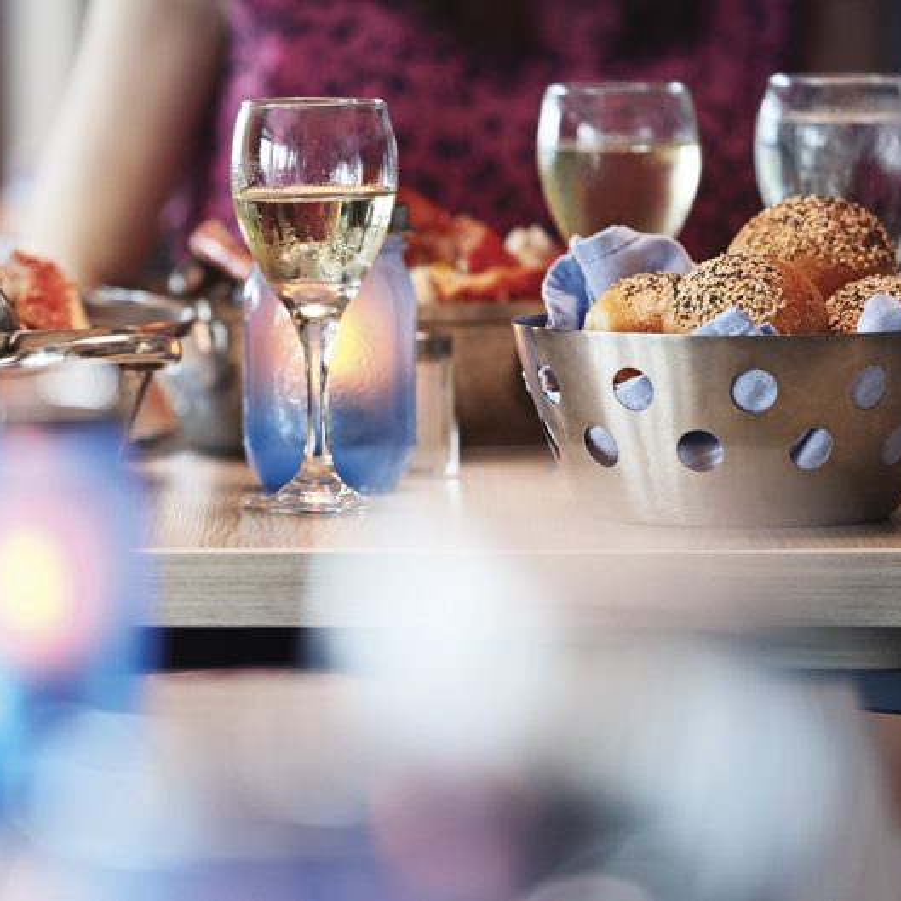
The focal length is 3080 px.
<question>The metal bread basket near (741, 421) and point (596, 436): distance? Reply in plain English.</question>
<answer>Around 0.08 metres.</answer>
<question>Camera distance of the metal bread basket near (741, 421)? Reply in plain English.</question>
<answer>Close to 1.37 metres.</answer>
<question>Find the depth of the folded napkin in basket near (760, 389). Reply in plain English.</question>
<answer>Estimated at 1.37 metres.</answer>
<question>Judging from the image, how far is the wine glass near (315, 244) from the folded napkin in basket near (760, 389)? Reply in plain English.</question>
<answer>Just about 0.21 metres.</answer>
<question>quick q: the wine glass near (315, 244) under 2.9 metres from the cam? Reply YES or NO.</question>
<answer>YES.</answer>
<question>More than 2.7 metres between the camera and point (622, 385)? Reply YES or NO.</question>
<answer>NO.</answer>
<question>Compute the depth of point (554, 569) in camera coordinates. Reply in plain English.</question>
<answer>Around 1.36 metres.</answer>
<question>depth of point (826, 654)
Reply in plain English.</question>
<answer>1.40 metres or so.</answer>
